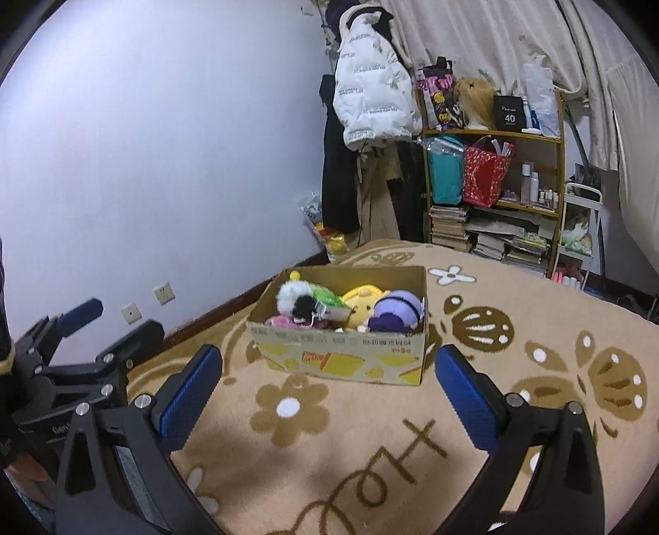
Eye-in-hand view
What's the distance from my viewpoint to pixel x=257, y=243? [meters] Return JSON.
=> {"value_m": 1.29}
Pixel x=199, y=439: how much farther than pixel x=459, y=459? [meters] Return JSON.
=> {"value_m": 0.07}
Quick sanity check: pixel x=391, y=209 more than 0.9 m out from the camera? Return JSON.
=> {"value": true}
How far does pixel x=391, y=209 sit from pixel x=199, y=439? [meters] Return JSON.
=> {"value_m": 1.23}
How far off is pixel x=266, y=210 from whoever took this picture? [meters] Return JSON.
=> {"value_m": 1.27}
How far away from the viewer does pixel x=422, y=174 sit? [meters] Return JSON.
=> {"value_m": 1.27}
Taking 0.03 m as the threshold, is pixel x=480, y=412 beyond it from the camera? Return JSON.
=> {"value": true}
